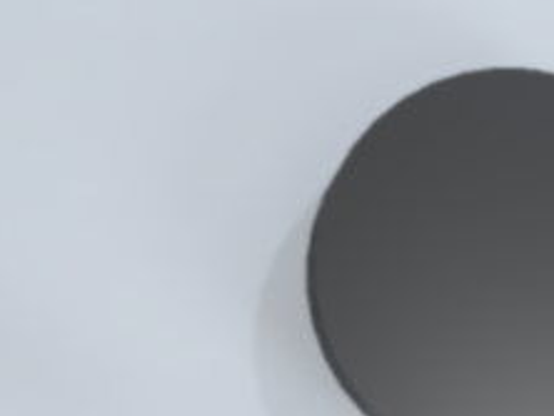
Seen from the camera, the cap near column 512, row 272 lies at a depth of 13cm.
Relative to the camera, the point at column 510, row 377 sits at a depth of 13cm.
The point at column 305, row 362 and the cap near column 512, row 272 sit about 3cm from each other.
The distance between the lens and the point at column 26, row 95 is 15cm.
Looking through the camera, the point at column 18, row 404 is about 14cm away.
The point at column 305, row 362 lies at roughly 14cm from the camera.
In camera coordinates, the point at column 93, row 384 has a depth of 14cm.
